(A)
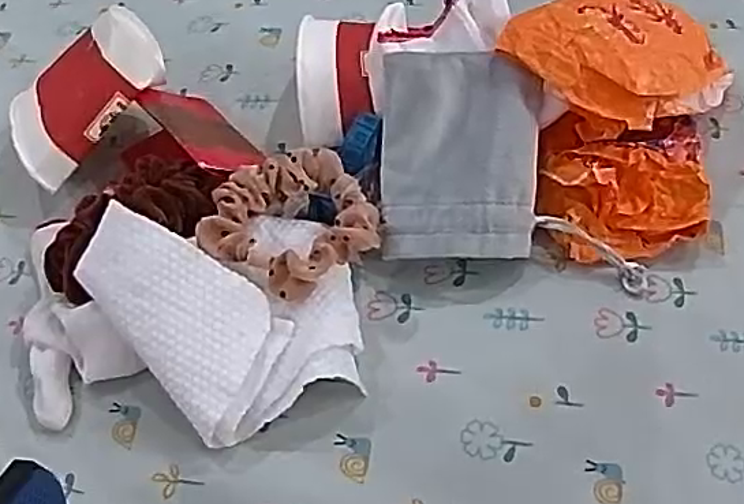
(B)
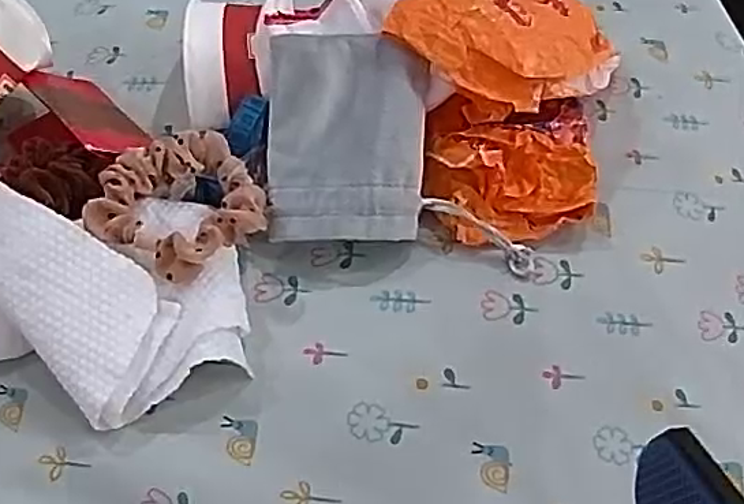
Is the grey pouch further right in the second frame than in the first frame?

no

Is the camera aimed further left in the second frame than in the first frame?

no

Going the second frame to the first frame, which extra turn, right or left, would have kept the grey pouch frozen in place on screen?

right

